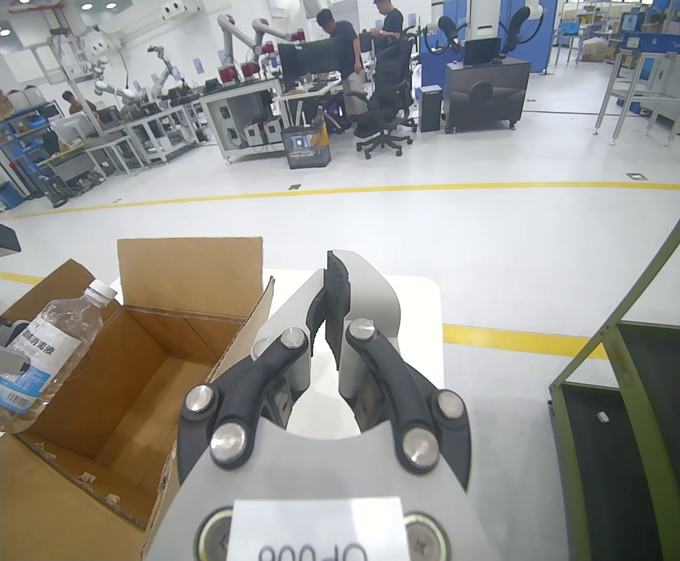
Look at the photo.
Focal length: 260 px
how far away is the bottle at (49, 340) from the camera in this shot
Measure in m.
0.25 metres

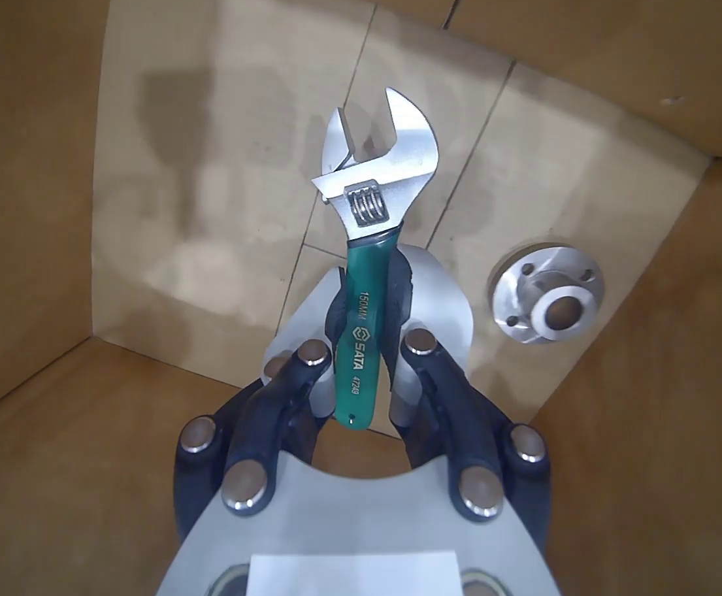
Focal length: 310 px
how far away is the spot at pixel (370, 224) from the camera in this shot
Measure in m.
0.11 metres

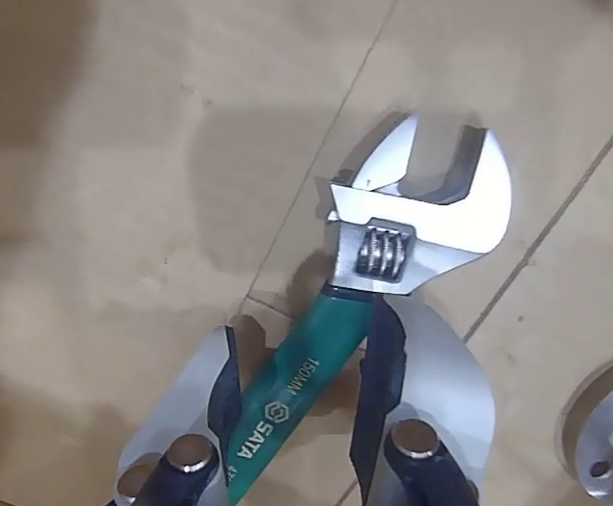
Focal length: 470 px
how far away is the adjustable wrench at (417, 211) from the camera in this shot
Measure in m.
0.11 metres

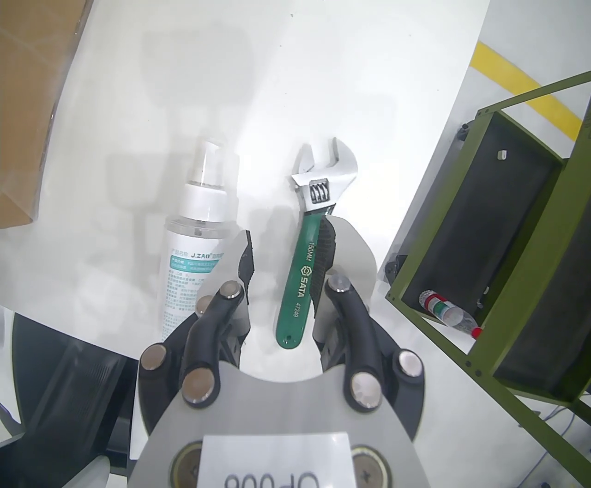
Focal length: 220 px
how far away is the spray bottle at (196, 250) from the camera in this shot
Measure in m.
0.13 metres

